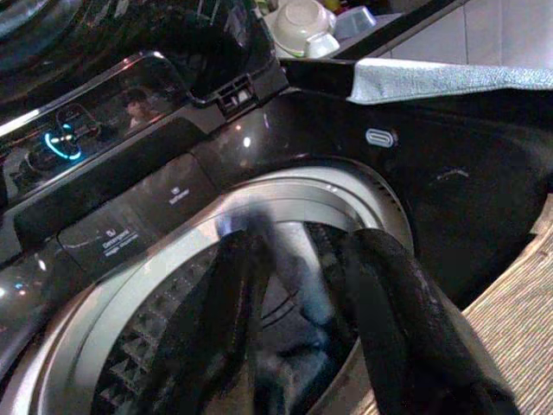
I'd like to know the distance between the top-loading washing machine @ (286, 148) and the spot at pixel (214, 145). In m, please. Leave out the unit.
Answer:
0.097
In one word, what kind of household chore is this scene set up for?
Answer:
Laundry
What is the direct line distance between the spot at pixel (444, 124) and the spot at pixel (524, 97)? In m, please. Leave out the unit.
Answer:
0.065
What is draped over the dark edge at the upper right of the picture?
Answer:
It is a light grey-blue cloth.
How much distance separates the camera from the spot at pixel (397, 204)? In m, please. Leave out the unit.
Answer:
0.406
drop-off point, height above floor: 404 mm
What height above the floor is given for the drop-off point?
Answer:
The drop-off point is given as 404 mm above the floor.
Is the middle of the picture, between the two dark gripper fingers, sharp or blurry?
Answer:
It is blurry, as if something there was moving.
